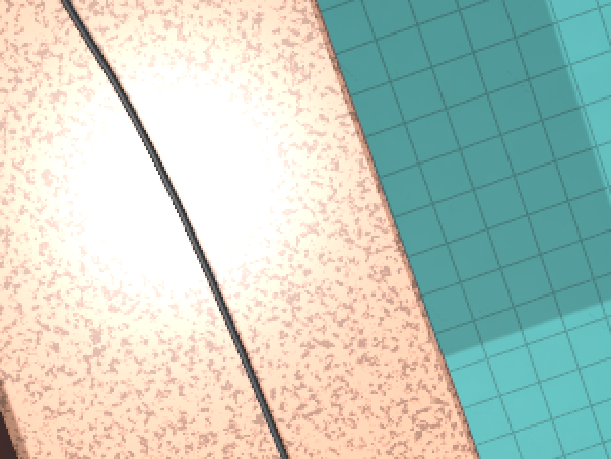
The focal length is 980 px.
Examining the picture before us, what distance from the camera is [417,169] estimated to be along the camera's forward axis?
3.921 feet

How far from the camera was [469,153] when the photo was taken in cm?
118.7

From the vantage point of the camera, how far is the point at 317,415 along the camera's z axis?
0.414 meters

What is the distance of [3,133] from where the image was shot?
39.5 centimetres

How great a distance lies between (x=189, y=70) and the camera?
15.19 inches
